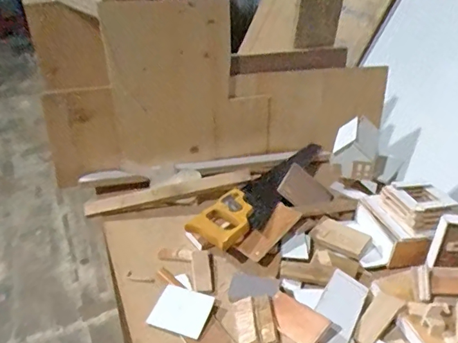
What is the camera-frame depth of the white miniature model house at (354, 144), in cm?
82.4
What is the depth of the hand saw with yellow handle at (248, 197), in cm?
84.2
